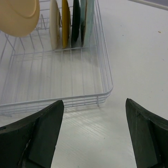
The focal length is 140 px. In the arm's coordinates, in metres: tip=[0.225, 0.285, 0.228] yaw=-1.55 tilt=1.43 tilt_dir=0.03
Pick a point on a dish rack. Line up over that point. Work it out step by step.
Dish rack: at (104, 70)
Where the gripper would land: (103, 139)
Gap right in the image: about 0.007 m
Gap up in the image: about 0.194 m
Image right, in the arm's axes = (cos(yaw), sin(yaw)) = (cos(-1.55), sin(-1.55)) = (0.021, -1.000)
Image up, in the arm's axes = (-sin(yaw), cos(yaw)) = (1.000, 0.021)
Move = gap right * image right + gap up * image up = 0.007 * (0.021, -1.000) + 0.194 * (1.000, 0.021) = (0.194, -0.003) m
Target = tip + move = (0.225, 0.285) + (0.194, -0.003) = (0.419, 0.282) m
Length of the move = sqrt(0.194^2 + (-0.003)^2) = 0.194 m
Lined up before moving (within 0.02 m)? 0.194 >= 0.02, so no
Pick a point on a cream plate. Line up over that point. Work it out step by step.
Cream plate: at (53, 24)
Where the gripper would land: (103, 139)
Gap right in the image: about -0.114 m
Gap up in the image: about 0.251 m
Image right, in the arm's axes = (cos(yaw), sin(yaw)) = (cos(-1.55), sin(-1.55)) = (0.021, -1.000)
Image up, in the arm's axes = (-sin(yaw), cos(yaw)) = (1.000, 0.021)
Move = gap right * image right + gap up * image up = -0.114 * (0.021, -1.000) + 0.251 * (1.000, 0.021) = (0.249, 0.119) m
Target = tip + move = (0.225, 0.285) + (0.249, 0.119) = (0.474, 0.404) m
Length of the move = sqrt(0.249^2 + 0.119^2) = 0.276 m
Lined up before moving (within 0.02 m)? 0.276 >= 0.02, so no
